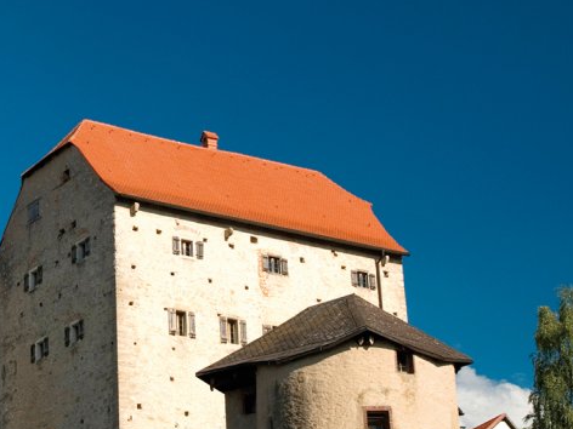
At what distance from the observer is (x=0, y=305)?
6662 centimetres

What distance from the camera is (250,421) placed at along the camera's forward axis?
4883 cm

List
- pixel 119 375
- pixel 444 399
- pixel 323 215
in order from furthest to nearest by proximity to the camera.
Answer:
pixel 323 215
pixel 119 375
pixel 444 399

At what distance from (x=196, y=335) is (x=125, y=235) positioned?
4.83 m

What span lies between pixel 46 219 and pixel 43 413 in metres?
8.51

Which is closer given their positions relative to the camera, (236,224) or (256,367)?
(256,367)

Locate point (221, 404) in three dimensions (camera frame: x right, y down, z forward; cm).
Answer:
(-254, 743, 6059)

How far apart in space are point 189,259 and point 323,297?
21.8ft

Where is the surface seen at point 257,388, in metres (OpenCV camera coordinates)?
(-0.89, 5.43, 48.30)

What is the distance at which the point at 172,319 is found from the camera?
61.0 metres

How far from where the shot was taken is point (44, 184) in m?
66.8

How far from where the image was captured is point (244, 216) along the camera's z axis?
64.9 m

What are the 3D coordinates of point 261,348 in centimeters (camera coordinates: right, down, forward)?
(-80, 433, 5008)

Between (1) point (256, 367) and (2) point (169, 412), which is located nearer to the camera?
(1) point (256, 367)

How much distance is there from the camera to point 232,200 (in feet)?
217

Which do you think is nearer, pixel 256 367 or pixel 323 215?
pixel 256 367

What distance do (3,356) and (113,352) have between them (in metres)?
8.64

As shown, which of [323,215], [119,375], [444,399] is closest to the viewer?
[444,399]

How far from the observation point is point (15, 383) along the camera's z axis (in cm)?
6441

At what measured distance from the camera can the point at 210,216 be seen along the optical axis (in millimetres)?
63944

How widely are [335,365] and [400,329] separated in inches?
130

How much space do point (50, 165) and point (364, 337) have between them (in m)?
23.9

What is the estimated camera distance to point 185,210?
63.1 metres
